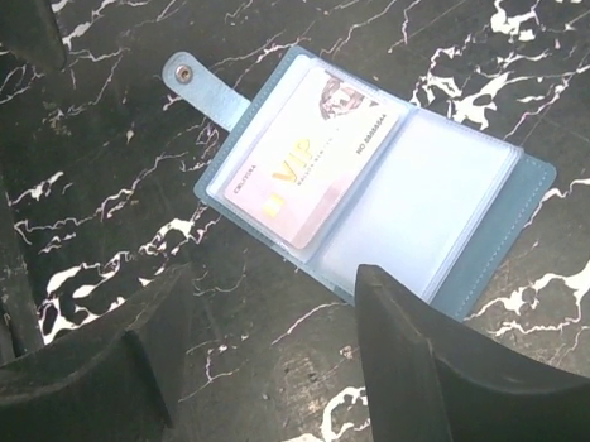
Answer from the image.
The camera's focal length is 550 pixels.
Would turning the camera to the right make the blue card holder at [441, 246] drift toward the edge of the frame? no
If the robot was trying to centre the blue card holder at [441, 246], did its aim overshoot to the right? no
